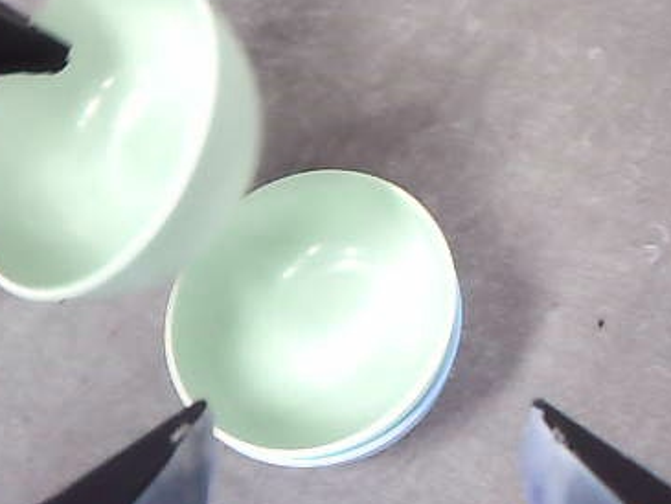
Laterally, the pale green ribbed bowl at column 309, row 324 lies away from the gripper tips by 0.03 metres to the left.
The pale green ribbed bowl at column 309, row 324 appears at a camera distance of 0.43 metres.
With respect to the gripper tips, the lateral displacement of the top green bowl at column 109, row 164 is 0.13 metres to the left.
